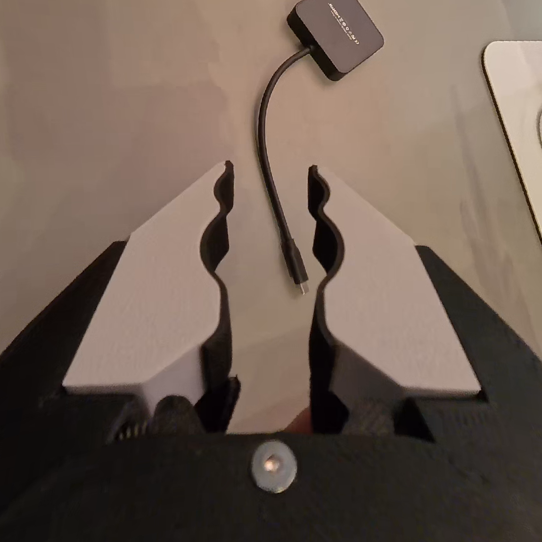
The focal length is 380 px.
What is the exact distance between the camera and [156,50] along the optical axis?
21.2 cm

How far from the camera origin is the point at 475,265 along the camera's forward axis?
0.313 m

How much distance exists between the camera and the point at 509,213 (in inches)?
13.19

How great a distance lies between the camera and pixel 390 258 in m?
0.090

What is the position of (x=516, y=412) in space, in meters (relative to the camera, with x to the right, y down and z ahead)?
(0.039, 0.021, 0.065)

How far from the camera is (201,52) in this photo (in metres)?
0.223

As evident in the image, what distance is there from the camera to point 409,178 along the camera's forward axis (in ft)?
0.950

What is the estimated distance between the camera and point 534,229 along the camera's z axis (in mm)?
347

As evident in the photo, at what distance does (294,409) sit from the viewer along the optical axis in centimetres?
24.2

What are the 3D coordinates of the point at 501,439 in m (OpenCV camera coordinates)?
(0.034, 0.024, 0.062)

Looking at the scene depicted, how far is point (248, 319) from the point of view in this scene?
23.1cm
